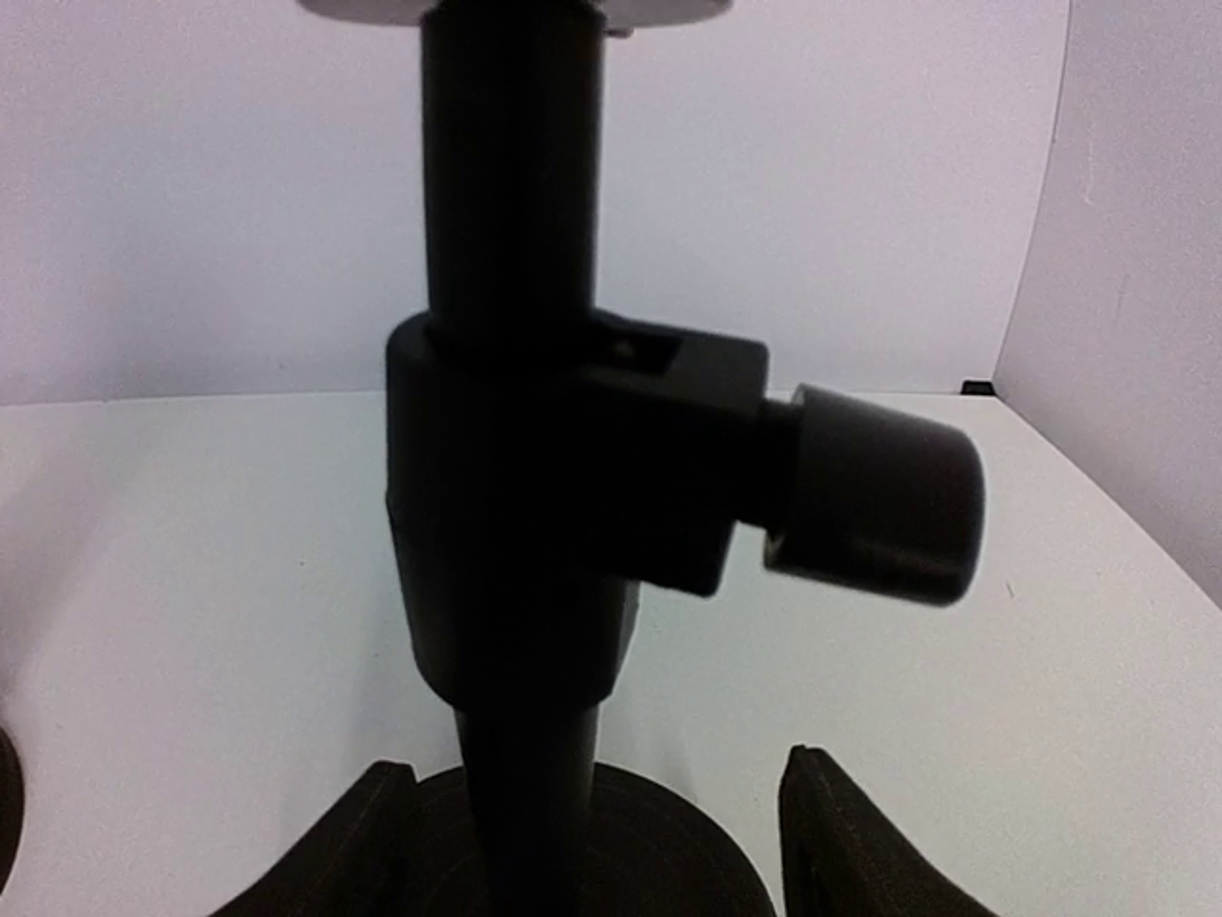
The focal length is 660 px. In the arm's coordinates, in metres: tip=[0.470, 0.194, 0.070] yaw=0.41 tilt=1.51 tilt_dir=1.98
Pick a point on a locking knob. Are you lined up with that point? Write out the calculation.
Locking knob: at (879, 493)
Going straight down, the gripper lands at: (584, 910)
Offset right in the image ≈ 0.014 m
Offset up in the image ≈ -0.023 m, ignoring height (the point only appears above the landing spot because of the viewpoint)
Image right, in the arm's axes = (cos(yaw), sin(yaw)) = (cos(0.41), sin(0.41)) = (0.917, 0.399)
Image up, in the arm's axes = (-sin(yaw), cos(yaw)) = (-0.399, 0.917)
Move = offset right × image right + offset up × image up = 0.014 × (0.917, 0.399) + (-0.023) × (-0.399, 0.917) = (0.022, -0.016) m
Goal = tip + move = (0.470, 0.194) + (0.022, -0.016) = (0.492, 0.178) m
Length of the move = √(0.022² + (-0.016)²) = 0.027 m
Lined up (within 0.02 m)? 0.027 ≥ 0.02, so no
